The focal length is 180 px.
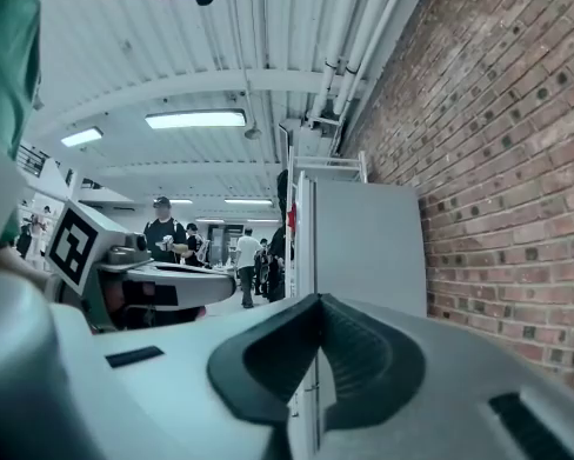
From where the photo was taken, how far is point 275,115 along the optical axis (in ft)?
6.770

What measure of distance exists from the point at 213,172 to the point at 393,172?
3.371m

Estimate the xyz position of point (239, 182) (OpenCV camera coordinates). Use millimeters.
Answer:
(-1038, -984, 3730)

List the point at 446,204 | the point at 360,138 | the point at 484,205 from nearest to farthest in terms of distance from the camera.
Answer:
the point at 484,205, the point at 446,204, the point at 360,138

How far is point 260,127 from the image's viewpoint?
2.294 metres

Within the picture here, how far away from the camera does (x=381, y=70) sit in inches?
36.18

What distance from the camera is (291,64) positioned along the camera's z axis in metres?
1.299

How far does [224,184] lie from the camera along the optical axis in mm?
3793

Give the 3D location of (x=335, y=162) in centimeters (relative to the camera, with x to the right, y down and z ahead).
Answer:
(37.0, -51.9, 127.0)

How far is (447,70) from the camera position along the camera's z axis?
37.7 centimetres

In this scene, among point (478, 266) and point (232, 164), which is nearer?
point (478, 266)

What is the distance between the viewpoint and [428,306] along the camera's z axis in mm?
664

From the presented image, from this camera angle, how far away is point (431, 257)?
0.663 metres

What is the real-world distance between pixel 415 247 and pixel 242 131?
104.12 inches

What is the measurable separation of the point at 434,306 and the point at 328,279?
541mm

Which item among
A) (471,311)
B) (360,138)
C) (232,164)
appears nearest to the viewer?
(471,311)

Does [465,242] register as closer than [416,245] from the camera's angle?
Yes

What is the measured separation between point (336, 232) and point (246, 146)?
2.703 m

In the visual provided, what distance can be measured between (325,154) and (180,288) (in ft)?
8.002

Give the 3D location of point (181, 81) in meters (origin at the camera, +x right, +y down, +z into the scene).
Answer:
(-1.200, -1.493, 1.414)

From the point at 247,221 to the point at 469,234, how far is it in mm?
4036

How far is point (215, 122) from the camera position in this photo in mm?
1714
